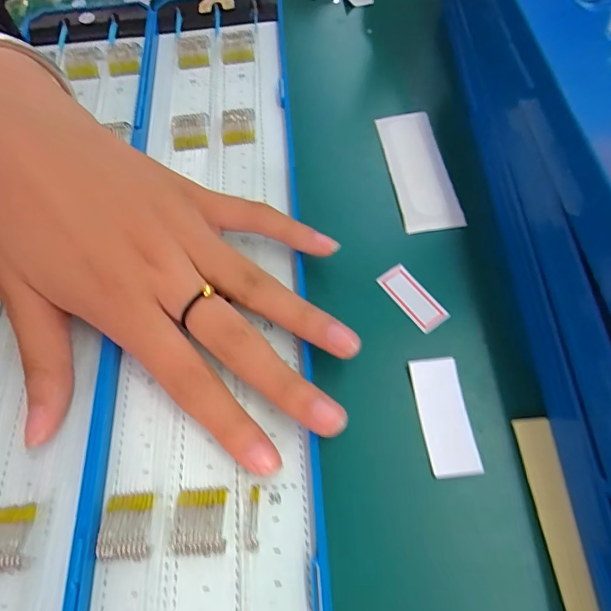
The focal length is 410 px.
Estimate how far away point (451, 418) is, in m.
0.16
